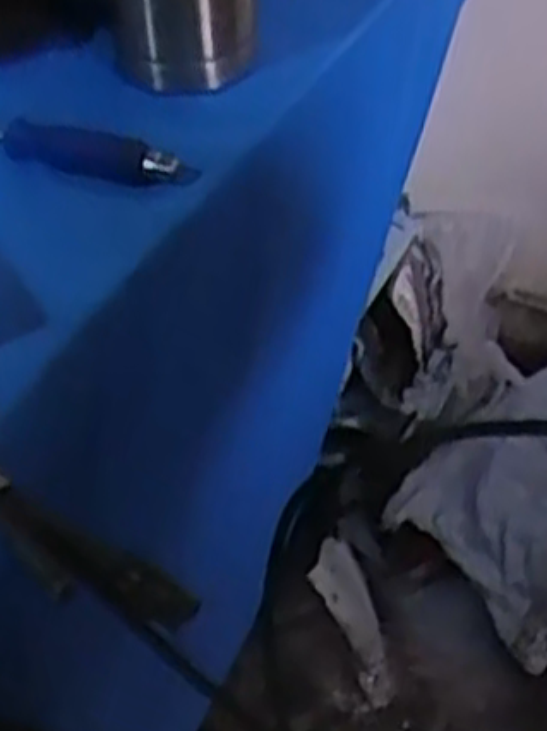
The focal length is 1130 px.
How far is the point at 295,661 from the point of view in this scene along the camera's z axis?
102.0cm

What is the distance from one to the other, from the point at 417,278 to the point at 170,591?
600 millimetres

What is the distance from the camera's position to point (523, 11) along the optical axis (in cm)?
86.3

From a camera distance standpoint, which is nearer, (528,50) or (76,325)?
(76,325)

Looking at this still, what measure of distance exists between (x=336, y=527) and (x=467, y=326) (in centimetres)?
21.2

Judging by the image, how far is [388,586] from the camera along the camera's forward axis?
1.011 meters

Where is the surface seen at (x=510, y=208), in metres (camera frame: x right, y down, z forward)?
(0.192, -0.125, 0.942)

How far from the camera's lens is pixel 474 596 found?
0.975 meters

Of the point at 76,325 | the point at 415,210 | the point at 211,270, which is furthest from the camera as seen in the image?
the point at 415,210

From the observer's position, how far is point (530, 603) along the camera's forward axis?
934mm

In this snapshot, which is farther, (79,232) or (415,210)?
(415,210)

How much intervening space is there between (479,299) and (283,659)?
36.8 centimetres

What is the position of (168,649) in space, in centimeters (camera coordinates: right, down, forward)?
(-3.8, 10.2, 39.8)

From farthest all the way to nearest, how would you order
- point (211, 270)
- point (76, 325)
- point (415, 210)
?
point (415, 210), point (211, 270), point (76, 325)

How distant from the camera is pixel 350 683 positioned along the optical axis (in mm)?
1014

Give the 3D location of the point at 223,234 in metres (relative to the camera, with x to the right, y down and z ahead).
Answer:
(-0.029, -0.074, 0.662)

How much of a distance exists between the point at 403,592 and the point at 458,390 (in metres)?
0.188

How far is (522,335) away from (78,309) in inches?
25.29

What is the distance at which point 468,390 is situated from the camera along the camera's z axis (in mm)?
991

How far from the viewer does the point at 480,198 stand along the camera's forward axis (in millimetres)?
951

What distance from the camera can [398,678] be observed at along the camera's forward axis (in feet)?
3.234

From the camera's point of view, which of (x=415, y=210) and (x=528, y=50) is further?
(x=415, y=210)

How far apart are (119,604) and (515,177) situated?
0.635m
